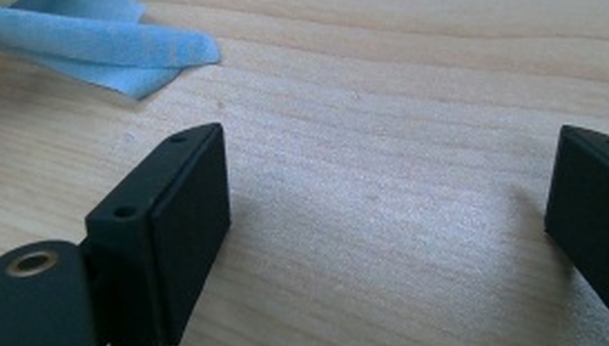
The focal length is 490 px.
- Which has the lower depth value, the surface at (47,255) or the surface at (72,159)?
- The surface at (47,255)
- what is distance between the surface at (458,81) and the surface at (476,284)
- 4.9 centimeters
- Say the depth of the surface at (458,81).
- 11.6 centimeters
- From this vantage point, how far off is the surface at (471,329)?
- 9.2 centimeters
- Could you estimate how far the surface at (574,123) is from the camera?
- 10.8 centimeters
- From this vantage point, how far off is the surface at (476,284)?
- 9.6 centimeters
